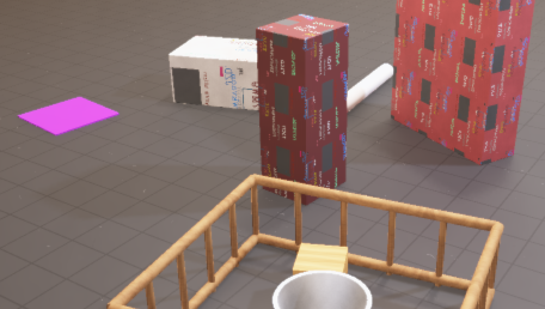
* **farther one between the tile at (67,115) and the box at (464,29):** The tile
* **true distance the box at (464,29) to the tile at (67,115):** 59.5 cm
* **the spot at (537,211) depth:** 80.3 cm
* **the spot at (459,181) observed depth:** 87.5 cm
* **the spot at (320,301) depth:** 57.2 cm
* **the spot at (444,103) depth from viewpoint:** 94.9 cm
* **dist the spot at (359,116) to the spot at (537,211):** 34.3 cm
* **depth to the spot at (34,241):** 78.0 cm
